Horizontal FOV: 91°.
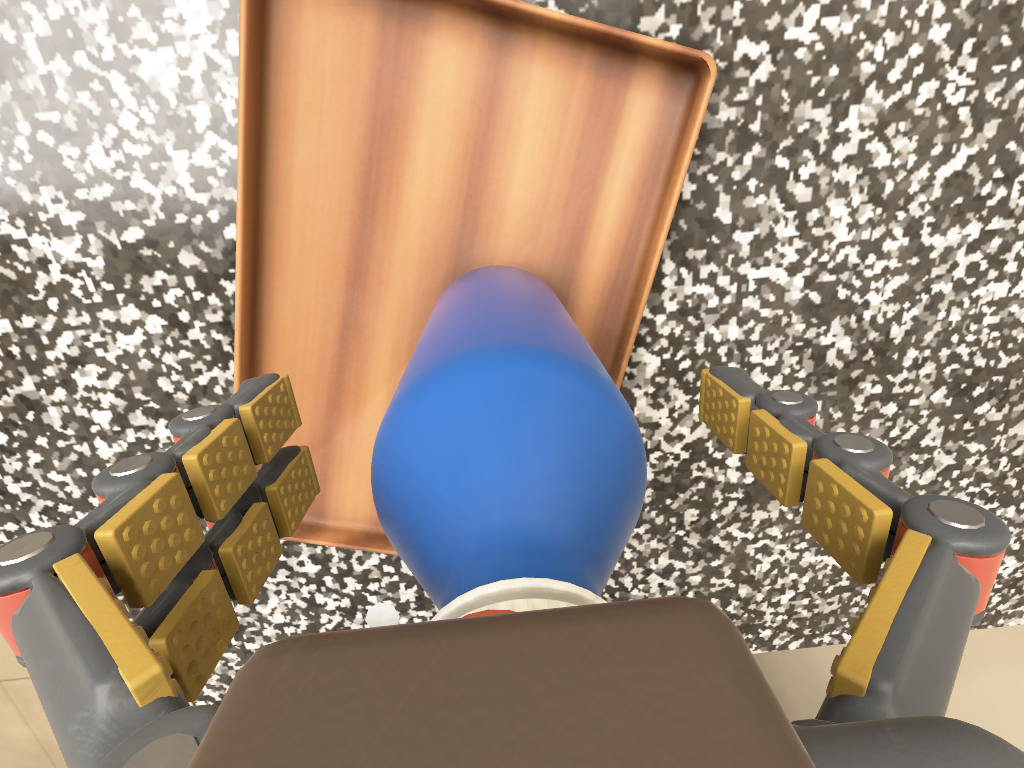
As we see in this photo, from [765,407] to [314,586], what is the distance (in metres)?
0.275

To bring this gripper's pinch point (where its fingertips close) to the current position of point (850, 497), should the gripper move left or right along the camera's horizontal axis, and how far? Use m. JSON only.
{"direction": "right", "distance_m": 0.070}

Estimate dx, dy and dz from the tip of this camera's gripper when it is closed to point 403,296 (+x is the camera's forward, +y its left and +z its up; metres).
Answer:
(0.069, 0.048, 0.051)

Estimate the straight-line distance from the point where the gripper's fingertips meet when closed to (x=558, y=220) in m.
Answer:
0.106

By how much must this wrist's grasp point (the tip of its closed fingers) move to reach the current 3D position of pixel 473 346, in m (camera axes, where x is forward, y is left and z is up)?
(-0.057, 0.005, 0.018)

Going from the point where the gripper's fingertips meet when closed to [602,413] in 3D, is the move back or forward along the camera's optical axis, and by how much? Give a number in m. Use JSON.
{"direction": "back", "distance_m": 0.066}

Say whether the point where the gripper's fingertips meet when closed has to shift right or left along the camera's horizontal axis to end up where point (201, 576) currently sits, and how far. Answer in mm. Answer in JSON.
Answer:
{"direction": "left", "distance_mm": 67}

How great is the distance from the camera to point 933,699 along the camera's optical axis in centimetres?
6.6

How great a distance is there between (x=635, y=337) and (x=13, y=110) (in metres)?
0.278

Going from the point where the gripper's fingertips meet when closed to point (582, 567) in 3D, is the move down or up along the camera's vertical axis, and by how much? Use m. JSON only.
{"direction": "down", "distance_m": 0.019}

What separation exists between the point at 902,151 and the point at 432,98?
0.692 feet

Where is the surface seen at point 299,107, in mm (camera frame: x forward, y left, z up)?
(207, 88, 114)

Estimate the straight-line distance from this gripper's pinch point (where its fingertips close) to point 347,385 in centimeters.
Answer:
11.6

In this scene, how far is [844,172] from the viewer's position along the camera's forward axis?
22.9cm

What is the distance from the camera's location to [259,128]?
0.679 feet

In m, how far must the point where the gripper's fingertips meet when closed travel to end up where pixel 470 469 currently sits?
0.080

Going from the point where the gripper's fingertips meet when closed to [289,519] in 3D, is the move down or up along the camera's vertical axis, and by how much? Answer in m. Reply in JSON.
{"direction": "down", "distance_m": 0.031}

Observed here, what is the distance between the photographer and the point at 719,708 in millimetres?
25

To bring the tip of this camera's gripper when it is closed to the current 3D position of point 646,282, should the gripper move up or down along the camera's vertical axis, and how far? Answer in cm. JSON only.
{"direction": "up", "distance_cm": 5.5}

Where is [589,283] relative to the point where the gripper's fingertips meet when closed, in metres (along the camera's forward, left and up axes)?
(0.071, -0.040, 0.058)
